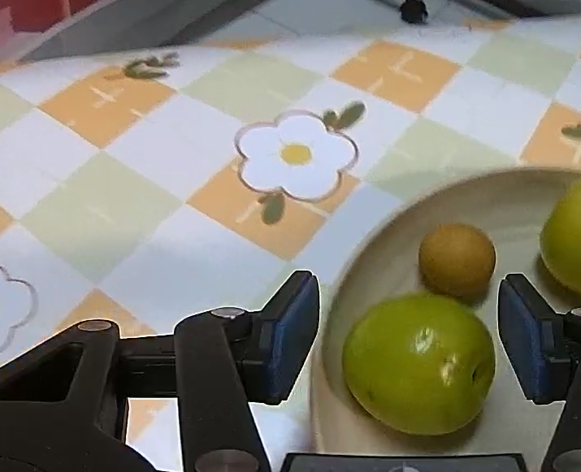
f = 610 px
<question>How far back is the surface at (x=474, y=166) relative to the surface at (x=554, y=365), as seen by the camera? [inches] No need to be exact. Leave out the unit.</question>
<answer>7</answer>
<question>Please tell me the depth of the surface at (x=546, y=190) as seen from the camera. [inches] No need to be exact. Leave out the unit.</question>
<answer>10</answer>
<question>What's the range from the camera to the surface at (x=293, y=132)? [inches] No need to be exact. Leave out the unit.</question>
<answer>12</answer>
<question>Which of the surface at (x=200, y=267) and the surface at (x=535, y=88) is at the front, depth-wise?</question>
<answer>surface at (x=200, y=267)</answer>
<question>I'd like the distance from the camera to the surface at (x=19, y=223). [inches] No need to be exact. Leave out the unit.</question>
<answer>10</answer>
